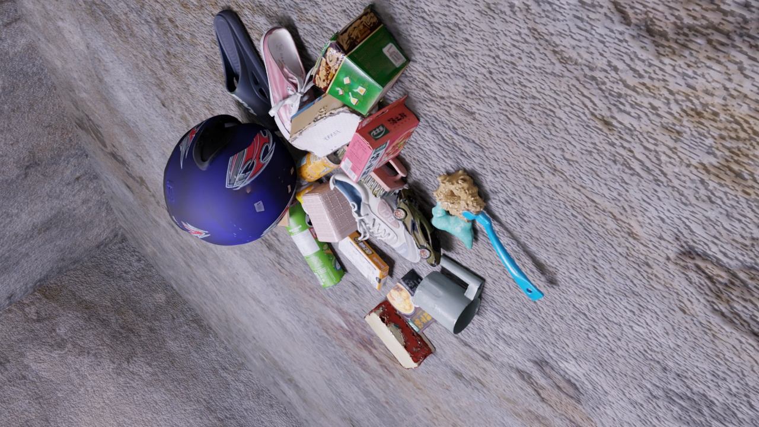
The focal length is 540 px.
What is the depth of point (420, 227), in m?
0.975
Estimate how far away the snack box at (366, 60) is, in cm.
83.7
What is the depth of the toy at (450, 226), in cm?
94.9
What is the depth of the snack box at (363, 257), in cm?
123.7
